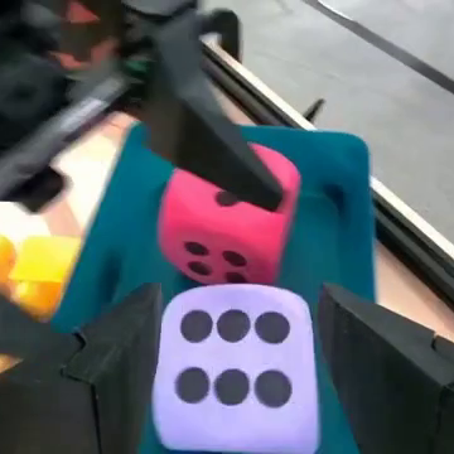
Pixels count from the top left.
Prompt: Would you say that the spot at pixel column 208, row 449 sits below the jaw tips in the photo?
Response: Yes.

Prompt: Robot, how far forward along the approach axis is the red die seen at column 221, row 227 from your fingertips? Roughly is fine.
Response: Depth-wise, along the approach, the red die seen at column 221, row 227 lies in front of the fingers by 137 mm.

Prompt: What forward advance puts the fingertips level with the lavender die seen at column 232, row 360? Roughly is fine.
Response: Moving straight along its axis, the tool tip reaches the level of the lavender die seen at column 232, row 360 after 70 mm.

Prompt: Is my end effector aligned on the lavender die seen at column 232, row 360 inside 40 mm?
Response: No.

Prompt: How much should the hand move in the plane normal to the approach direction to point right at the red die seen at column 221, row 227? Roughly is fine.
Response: In the gripper frame, pointing the fingers straight at the red die seen at column 221, row 227 calls for a shift of 1 mm to the right and 30 mm down.

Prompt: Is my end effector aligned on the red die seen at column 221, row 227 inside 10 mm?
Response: No.

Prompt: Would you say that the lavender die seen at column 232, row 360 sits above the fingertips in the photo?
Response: No.

